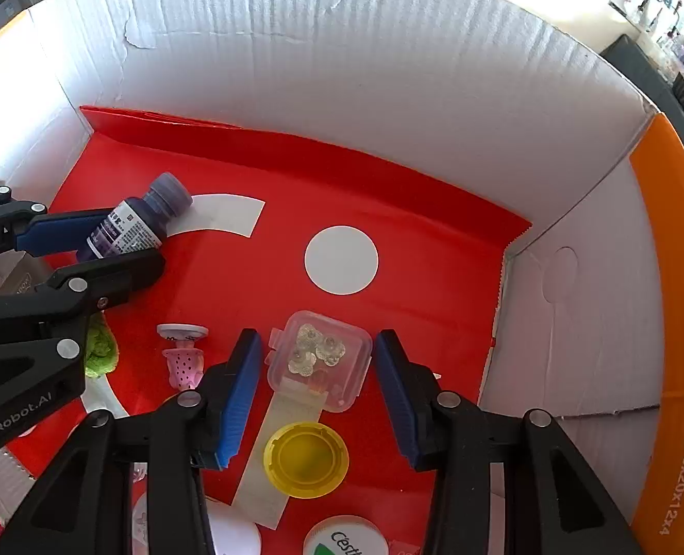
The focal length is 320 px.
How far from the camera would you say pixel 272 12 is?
75 millimetres

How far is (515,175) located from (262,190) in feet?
0.372

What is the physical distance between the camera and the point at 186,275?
13.1 cm

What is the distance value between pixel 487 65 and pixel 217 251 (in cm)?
13.0

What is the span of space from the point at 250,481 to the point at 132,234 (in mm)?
112

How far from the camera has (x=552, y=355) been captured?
0.313 feet

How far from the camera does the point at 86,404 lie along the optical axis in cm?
10.2

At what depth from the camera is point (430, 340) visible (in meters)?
0.132

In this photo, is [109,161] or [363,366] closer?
[363,366]

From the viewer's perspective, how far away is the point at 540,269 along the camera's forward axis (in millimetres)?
119

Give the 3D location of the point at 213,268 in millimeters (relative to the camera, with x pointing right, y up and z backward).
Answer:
(-57, 4, -133)

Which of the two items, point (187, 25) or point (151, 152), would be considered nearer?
point (187, 25)

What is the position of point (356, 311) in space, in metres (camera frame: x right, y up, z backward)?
(0.006, -0.014, -0.133)

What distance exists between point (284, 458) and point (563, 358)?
0.106m

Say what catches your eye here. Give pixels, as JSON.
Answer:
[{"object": "small clear plastic case", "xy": [319, 359]}]

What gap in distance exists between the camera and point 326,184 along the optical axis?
0.476 feet

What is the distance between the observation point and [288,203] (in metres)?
0.145

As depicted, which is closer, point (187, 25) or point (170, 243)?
point (187, 25)
